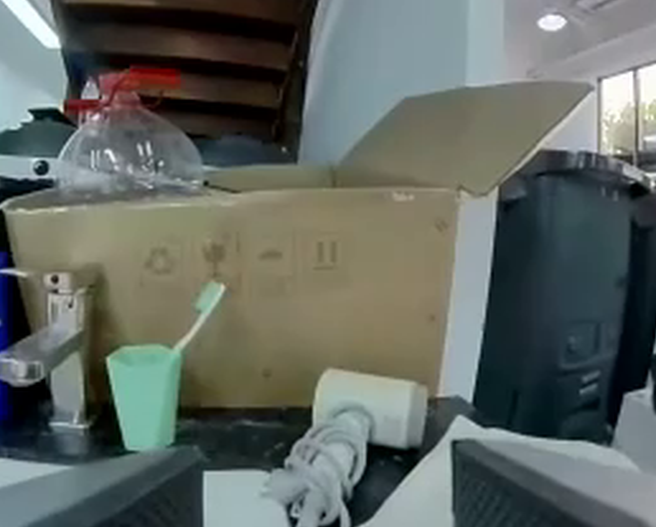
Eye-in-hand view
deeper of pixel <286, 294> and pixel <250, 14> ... pixel <250, 14>
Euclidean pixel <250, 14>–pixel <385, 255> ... 1.732 metres
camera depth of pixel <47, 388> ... 0.392 metres
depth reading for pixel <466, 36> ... 0.696 metres
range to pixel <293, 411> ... 0.454 metres
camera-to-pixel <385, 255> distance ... 0.437 metres
